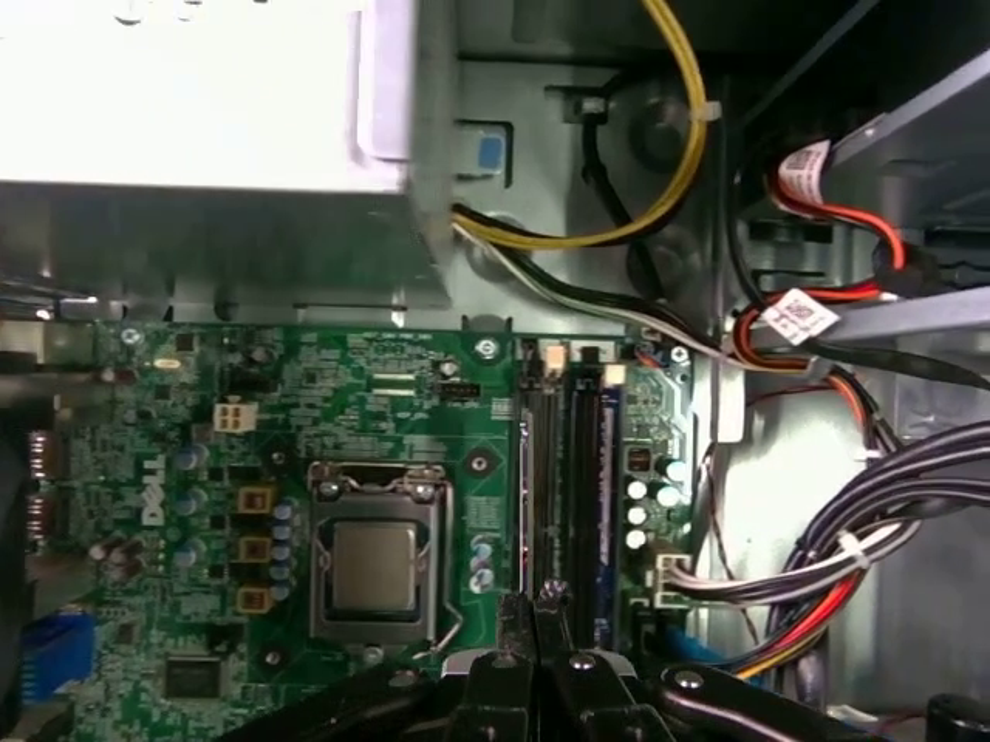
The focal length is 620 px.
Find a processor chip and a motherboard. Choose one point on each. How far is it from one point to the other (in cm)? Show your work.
Processor chip: pixel (373, 578), depth ≈ 22.3 cm
Motherboard: pixel (300, 506), depth ≈ 22.7 cm
Gap in the image plane ≈ 3.8 cm
Depth gap = 22.7 - 22.3 = 0.4 cm
Distance = √(gap in the image plane² + depth gap²) = √(3.8² + 0.4²) = 3.8 cm
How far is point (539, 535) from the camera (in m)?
0.23
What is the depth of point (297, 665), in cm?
22.8
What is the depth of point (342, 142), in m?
0.09
